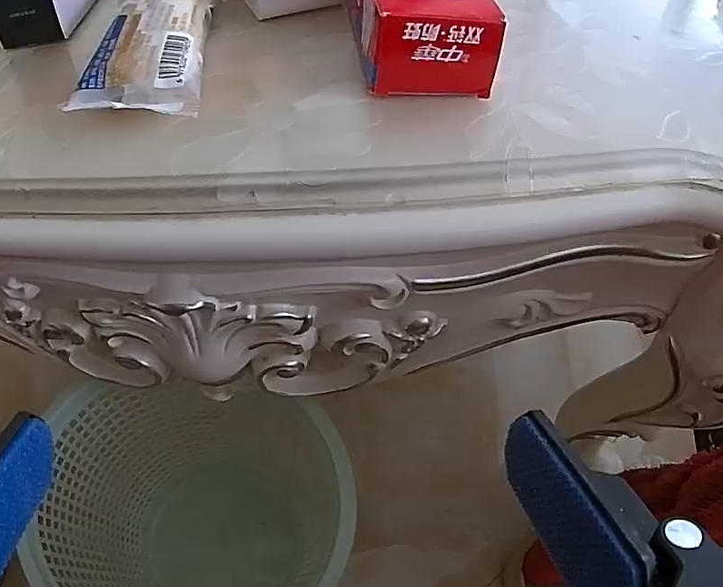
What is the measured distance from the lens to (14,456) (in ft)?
0.265

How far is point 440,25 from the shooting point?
0.576 feet

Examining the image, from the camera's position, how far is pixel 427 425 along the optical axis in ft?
2.101

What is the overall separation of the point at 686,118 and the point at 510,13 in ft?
0.332

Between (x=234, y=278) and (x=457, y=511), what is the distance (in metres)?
0.456

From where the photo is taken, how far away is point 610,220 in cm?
19.1

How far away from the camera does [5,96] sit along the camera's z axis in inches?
7.92

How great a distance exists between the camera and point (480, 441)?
0.634 metres

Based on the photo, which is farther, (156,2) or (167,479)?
(167,479)

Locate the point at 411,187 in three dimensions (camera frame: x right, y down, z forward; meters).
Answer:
(0.016, -0.034, 0.179)

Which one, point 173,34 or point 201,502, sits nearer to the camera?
point 173,34

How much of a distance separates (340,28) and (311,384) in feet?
0.674

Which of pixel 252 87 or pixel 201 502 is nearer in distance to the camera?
pixel 252 87

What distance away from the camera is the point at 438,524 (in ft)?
1.883

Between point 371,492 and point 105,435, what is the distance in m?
0.297

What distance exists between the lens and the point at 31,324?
0.960 feet

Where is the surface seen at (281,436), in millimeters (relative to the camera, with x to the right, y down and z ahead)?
(-62, 116, 436)

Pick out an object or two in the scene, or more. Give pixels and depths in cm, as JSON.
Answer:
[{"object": "basket", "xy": [93, 446], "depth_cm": 41.7}, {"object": "table", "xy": [592, 102], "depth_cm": 20.9}]
